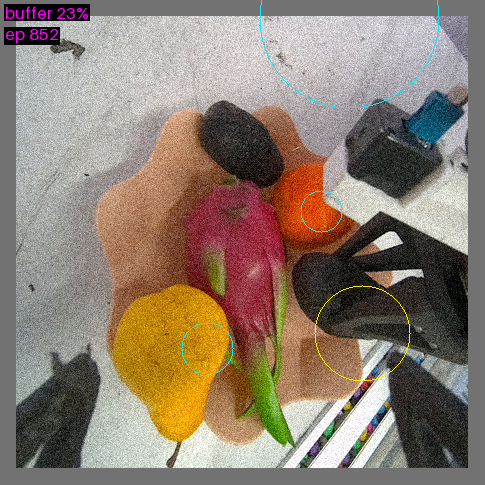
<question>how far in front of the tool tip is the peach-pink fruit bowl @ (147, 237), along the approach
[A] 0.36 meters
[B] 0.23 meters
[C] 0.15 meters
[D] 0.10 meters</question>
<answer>C</answer>
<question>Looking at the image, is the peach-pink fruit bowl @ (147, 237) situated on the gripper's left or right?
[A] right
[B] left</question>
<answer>B</answer>
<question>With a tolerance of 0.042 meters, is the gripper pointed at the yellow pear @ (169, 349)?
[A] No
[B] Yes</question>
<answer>A</answer>
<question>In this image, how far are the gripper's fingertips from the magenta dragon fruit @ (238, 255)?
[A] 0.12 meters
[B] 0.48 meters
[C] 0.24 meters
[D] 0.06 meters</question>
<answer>A</answer>
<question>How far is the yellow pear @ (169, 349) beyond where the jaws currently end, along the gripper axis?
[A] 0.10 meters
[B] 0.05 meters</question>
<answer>B</answer>
